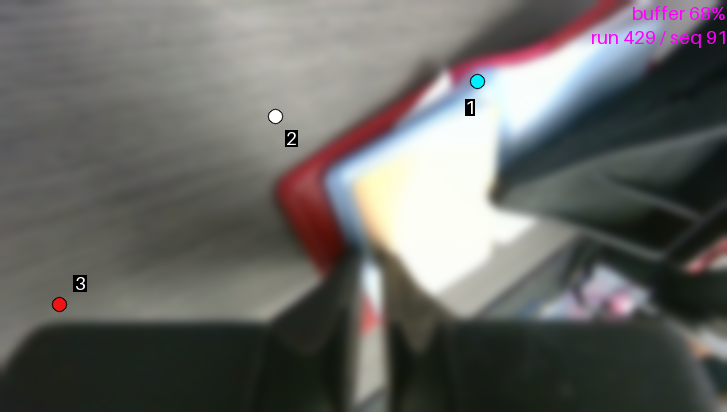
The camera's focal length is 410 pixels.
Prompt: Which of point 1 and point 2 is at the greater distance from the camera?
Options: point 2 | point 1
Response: point 1

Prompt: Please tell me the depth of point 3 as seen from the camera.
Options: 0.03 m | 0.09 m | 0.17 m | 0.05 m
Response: 0.09 m

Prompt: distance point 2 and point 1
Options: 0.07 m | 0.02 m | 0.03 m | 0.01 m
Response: 0.07 m

